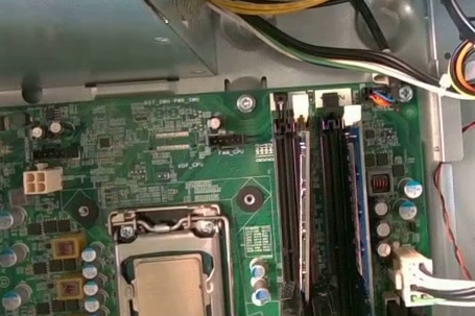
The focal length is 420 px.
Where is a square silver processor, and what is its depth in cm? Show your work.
Position in the image: (169, 300)
Opposite edges: (134, 296), (204, 289)
Span in pixels = √((204 − 134)² + (296 − 289)²) = 70 px
True span ≈ 3.1 cm
Depth = focal length × true span ÷ span in pixels = 420 × 3.1 ÷ 70 = 18.6 cm
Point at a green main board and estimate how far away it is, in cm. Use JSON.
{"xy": [146, 154], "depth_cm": 18.8}
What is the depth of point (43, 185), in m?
0.178
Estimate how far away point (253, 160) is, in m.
0.189
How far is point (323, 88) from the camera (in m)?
0.191
